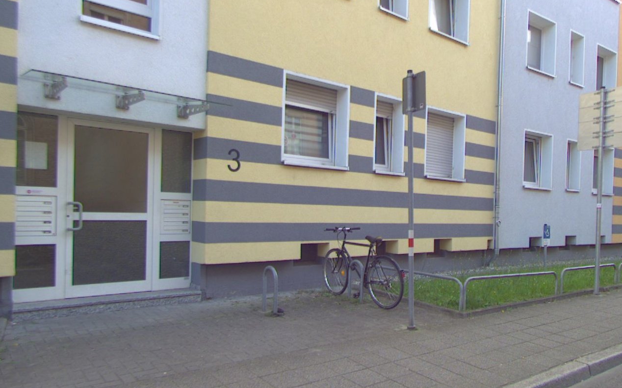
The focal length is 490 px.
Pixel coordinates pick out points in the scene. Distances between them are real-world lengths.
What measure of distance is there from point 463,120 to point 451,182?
132 centimetres

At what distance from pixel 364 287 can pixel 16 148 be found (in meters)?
4.43

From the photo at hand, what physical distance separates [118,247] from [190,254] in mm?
935

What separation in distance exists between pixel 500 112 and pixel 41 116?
862cm

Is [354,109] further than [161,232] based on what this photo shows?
Yes

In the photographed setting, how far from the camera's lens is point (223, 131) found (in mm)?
6835

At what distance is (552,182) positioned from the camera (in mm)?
11889

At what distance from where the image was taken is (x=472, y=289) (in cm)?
701

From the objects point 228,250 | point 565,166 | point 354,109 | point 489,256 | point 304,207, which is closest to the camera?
point 228,250

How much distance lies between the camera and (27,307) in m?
5.58

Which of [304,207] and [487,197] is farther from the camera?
[487,197]

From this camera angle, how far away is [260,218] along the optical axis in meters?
7.15

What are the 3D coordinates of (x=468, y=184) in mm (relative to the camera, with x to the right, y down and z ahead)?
(3330, -191, 10051)

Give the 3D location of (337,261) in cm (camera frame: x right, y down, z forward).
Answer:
(42, 100, 740)

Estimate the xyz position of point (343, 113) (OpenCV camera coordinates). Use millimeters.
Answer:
(552, -1301, 8254)

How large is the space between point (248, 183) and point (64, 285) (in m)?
2.57

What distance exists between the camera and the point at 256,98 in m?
7.14

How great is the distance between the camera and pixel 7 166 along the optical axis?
542 cm

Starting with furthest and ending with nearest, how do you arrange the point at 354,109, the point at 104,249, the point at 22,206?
1. the point at 354,109
2. the point at 104,249
3. the point at 22,206

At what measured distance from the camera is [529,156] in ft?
41.0

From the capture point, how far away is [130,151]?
8.23 m

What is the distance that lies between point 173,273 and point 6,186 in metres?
2.23

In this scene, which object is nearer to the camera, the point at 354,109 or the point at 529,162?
the point at 354,109
